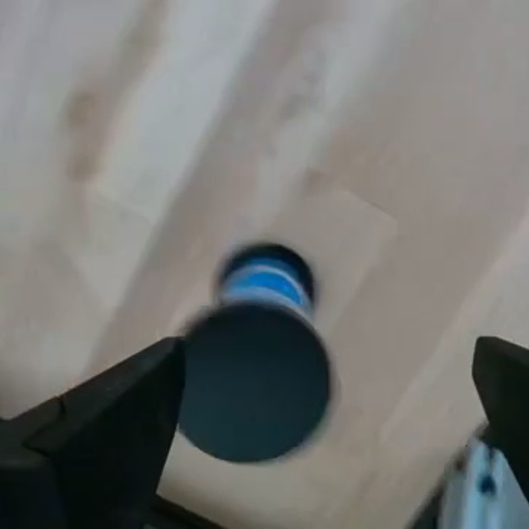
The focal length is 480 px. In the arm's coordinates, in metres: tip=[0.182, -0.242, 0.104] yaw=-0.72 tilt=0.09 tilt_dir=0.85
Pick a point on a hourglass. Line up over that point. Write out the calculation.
Hourglass: pixel (256, 360)
Where the gripper would land: (323, 335)
Offset right in the picture ≈ -0.017 m
Offset up in the picture ≈ -0.006 m
Picture right, in the arm's axes = (cos(yaw), sin(yaw)) = (cos(-0.72), sin(-0.72)) = (0.752, -0.659)
Picture up, in the arm's axes = (-sin(yaw), cos(yaw)) = (0.659, 0.752)
Move = offset right × picture right + offset up × picture up = -0.017 × (0.752, -0.659) + (-0.006) × (0.659, 0.752) = (-0.017, 0.007) m
New position = tip + move = (0.182, -0.242) + (-0.017, 0.007) = (0.165, -0.235) m
Distance to move = √((-0.017)² + 0.007²) = 0.018 m
Lined up before the move (within 0.02 m)? 0.018 < 0.02, so yes
